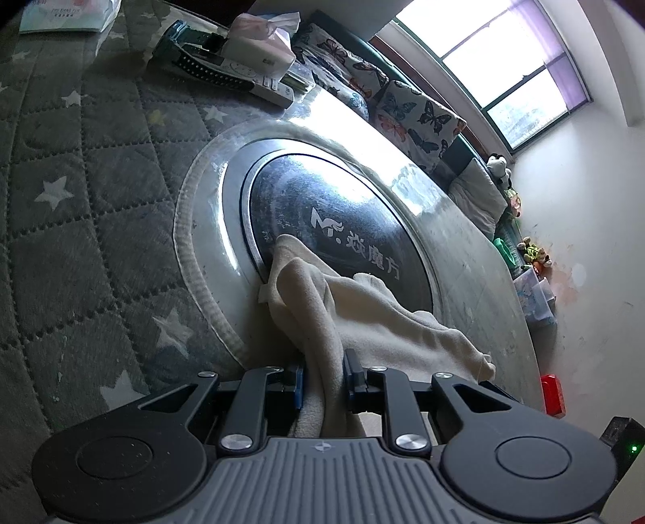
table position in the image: <81, 202>
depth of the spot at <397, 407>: 7.8 cm
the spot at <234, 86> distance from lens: 25.6 cm
